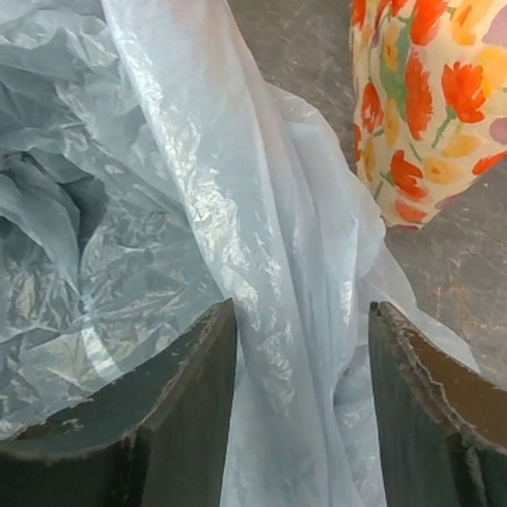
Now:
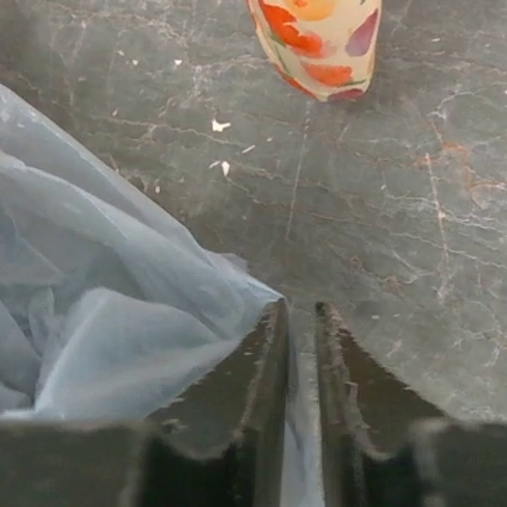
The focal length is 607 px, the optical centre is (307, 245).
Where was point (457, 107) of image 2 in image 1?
[468, 260]
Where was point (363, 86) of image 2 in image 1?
[421, 226]
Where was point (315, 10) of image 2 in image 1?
[442, 178]
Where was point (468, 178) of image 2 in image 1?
[463, 313]
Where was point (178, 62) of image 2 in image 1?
hidden
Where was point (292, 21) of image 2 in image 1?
[417, 176]
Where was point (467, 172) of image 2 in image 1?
[463, 309]
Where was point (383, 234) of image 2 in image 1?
hidden
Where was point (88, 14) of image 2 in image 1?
hidden
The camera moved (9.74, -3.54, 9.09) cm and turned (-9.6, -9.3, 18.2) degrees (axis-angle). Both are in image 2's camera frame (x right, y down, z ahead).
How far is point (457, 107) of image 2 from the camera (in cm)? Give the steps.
In image 1: (468, 260)
Lens distortion: small
With the camera's turn undone = (468, 260) rotated by (9.6, 9.3, -18.2) degrees = (561, 85)
Shift in x = 561 - 457 = 104 px
Pixels from centre = 561 - 307 = 254 px
Depth = (focal length × move right - pixels from centre × move ahead) / shift = (607 × 9.74 - 254 × 9.09) / 104 = (5912.18 - 2308.86) / 104 = 3603.32 / 104 = 34.6 cm
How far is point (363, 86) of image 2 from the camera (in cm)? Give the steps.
In image 1: (421, 226)
Lens distortion: small
With the camera's turn undone = (421, 226) rotated by (9.6, 9.3, -18.2) degrees = (500, 67)
Shift in x = 500 - 363 = 137 px
Pixels from centre = 500 - 307 = 193 px
Depth = (focal length × move right - pixels from centre × move ahead) / shift = (607 × 9.74 - 193 × 9.09) / 137 = (5912.18 - 1754.37) / 137 = 4157.81 / 137 = 30.3 cm
